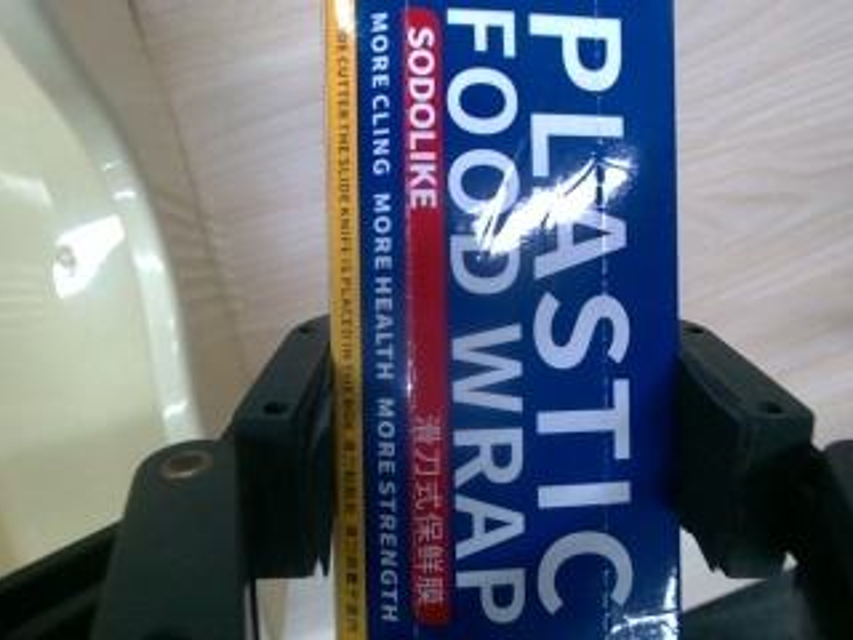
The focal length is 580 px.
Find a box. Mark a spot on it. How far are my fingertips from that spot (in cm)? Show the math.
Where the fingertips would meet: pixel (486, 358), depth ≈ 11.4 cm
Box: pixel (502, 137), depth ≈ 8.5 cm
Ahead = object depth − fingertip depth = 8.5 − 11.4 = -2.9 cm
Right of the fingertips ≈ 0.0 cm
Down from the fingertips ≈ -3.4 cm
Total distance = √(ahead² + right² + down²) = √((-2.9)² + 0.0² + (-3.4)²) = 4.5 cm
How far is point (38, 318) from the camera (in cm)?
29.5
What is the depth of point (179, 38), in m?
0.29
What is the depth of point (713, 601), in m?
0.38
